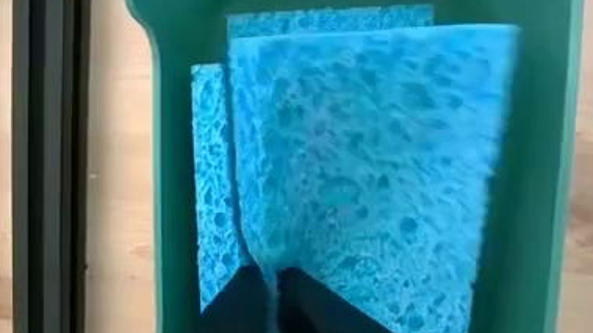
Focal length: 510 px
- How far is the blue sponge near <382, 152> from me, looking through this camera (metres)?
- The depth is 0.105 m.
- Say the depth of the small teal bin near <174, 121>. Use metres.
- Its depth is about 0.152 m.
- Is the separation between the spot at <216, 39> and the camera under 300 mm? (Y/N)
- Y
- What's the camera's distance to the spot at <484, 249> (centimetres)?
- That's 12.5 cm.
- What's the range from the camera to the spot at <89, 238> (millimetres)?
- Around 192 mm.
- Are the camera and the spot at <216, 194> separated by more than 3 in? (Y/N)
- Y
